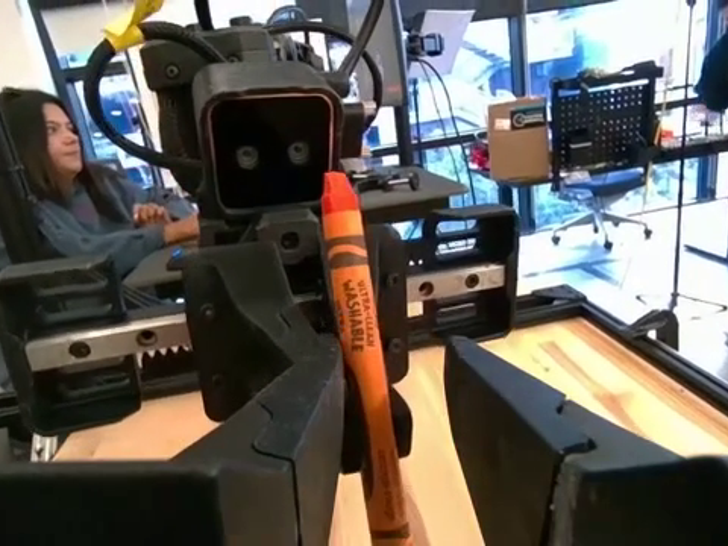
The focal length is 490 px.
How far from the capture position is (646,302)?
2632 millimetres

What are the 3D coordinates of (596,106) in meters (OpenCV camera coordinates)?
(1.018, -0.728, 2.149)

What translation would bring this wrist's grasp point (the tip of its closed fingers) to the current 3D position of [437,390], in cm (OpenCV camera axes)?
(8.1, 12.5, 49.0)

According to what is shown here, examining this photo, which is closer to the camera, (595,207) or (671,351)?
(671,351)

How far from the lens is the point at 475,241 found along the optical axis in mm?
205

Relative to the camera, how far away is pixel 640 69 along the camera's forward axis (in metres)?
2.115

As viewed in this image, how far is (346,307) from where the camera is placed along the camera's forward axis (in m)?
0.102

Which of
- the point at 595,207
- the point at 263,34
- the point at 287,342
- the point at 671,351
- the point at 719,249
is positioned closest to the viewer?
the point at 287,342

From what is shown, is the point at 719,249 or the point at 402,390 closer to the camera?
the point at 402,390

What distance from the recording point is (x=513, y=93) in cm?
360.0

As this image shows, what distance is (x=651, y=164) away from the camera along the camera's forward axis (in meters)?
2.290

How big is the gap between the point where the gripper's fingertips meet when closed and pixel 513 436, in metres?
0.040

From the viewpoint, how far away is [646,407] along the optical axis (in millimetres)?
513

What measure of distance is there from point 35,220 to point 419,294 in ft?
1.964

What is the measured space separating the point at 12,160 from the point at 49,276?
554mm

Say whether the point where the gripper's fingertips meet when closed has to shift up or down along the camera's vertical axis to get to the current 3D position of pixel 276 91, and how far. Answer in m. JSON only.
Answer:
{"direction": "up", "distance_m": 0.080}

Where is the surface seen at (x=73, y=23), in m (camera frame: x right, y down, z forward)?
(-1.900, -1.631, 3.135)

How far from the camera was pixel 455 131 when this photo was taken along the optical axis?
3523mm

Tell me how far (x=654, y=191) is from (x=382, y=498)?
13.163 feet

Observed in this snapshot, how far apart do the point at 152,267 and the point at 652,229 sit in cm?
350.5

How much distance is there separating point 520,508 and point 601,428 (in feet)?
0.053

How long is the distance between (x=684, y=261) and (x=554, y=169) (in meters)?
1.577

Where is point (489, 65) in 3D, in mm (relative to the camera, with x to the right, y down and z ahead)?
(900, -1494, 3534)

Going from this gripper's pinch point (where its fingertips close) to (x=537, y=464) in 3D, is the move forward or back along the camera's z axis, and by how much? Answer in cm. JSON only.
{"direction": "back", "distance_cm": 4.5}

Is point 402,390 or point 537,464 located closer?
point 537,464

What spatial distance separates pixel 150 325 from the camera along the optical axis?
15.7cm

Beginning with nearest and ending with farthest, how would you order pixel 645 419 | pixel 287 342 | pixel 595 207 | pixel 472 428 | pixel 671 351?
pixel 472 428, pixel 287 342, pixel 645 419, pixel 671 351, pixel 595 207
